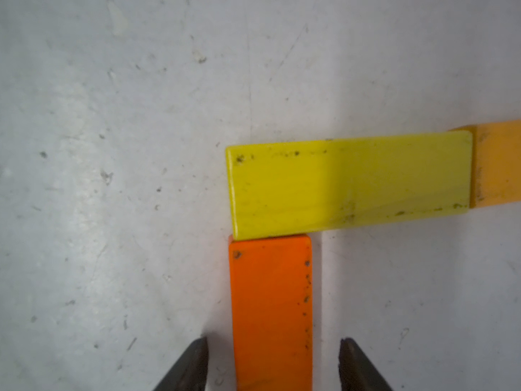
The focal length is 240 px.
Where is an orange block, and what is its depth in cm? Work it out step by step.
Pixel: (272, 316)
Edge pixels: (233, 333), (312, 332)
Size in the image = √((312 - 233)² + (333 - 332)²) = 79 px
Physical size ≈ 2.8 cm
Distance from the camera = focal length · physical size / size in the image = 240 · 2.8 / 79 = 8.5 cm
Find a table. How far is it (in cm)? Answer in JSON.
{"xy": [50, 186], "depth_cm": 7.9}
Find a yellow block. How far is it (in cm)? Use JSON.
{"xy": [348, 186], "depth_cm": 8.1}
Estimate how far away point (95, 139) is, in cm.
7.9
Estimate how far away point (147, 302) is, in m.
0.090
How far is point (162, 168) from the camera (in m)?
0.084
